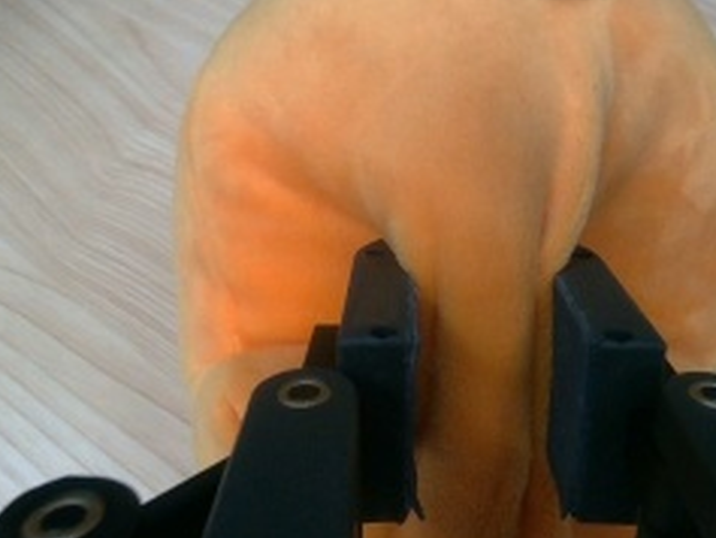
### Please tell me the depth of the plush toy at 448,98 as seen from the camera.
0.092 m

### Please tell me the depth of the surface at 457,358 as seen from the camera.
0.093 m

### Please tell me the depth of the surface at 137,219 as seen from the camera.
0.230 m

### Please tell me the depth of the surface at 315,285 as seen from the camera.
0.113 m

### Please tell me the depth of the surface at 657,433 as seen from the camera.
0.070 m

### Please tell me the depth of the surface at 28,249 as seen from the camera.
0.229 m

